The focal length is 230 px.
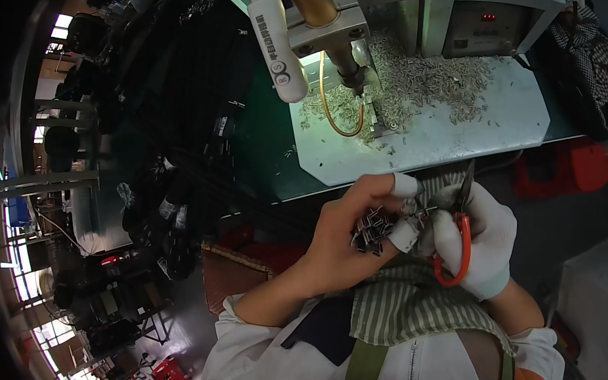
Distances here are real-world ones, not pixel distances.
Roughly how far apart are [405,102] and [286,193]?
21.7cm

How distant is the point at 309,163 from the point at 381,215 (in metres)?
0.16

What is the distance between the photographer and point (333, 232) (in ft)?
0.58

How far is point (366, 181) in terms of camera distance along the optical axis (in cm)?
16.4

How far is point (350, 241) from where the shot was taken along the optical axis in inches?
7.11

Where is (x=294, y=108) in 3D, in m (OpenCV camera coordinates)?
(-0.016, -0.121, 0.330)

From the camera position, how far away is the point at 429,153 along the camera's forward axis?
25.6cm

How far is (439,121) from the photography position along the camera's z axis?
0.25m

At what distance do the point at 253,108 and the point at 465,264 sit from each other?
14.11 inches

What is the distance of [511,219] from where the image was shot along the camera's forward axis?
12.6 centimetres

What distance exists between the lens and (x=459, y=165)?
0.40m

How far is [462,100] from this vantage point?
233mm

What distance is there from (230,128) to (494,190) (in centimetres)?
117.6

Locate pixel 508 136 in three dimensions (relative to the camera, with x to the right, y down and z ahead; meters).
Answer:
(0.267, -0.078, 0.209)

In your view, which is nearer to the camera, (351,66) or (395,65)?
(351,66)

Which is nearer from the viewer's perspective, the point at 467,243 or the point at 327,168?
the point at 467,243

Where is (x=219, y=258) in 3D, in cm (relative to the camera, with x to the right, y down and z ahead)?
(-30.3, 23.5, 74.6)

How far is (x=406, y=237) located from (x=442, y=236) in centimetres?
2.9

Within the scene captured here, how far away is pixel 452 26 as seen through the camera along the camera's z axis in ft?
0.60

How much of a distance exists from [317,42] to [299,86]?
5.3cm

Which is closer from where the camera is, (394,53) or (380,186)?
(380,186)
